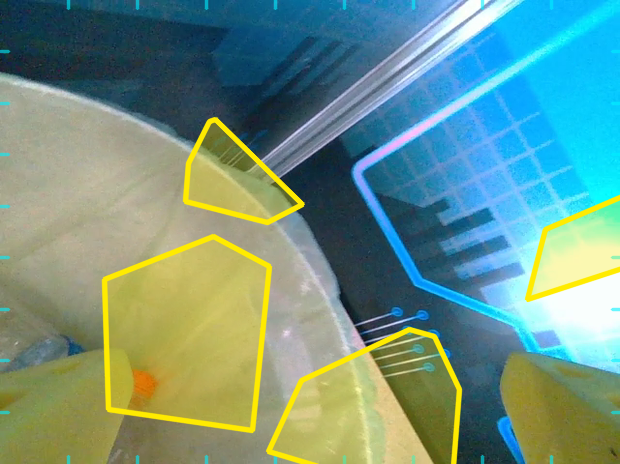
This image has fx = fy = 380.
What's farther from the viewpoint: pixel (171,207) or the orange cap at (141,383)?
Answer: the orange cap at (141,383)
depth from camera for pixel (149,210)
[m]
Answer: 0.205 m
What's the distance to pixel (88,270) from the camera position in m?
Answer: 0.245 m
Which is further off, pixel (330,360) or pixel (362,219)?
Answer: pixel (362,219)
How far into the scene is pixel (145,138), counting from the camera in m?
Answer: 0.167 m
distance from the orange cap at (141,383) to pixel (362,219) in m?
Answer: 0.414 m
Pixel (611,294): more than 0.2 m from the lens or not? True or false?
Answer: true
